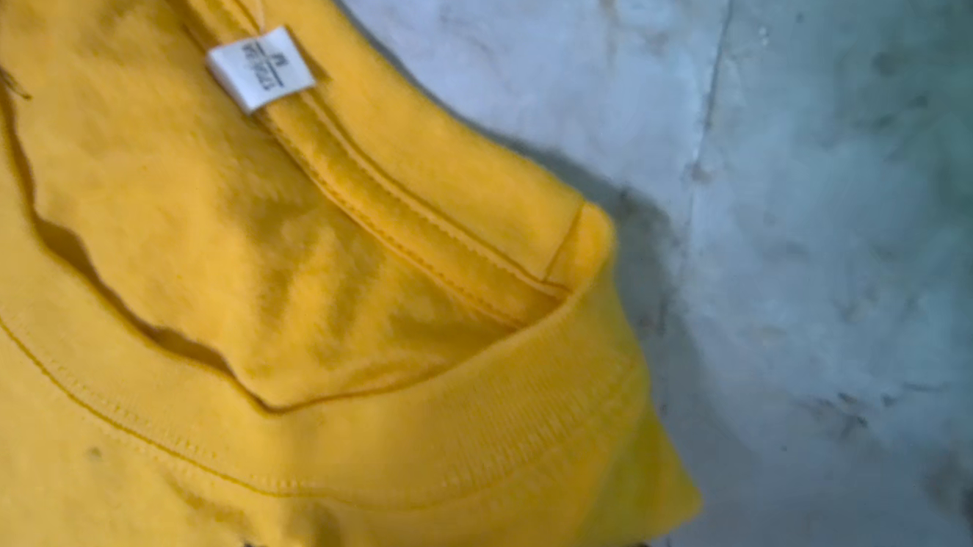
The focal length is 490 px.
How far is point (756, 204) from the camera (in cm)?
9.9
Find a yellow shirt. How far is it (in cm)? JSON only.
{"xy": [142, 327], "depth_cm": 11.3}
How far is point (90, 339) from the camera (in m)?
0.113
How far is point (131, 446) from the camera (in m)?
0.115
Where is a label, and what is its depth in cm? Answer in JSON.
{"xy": [259, 67], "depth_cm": 10.0}
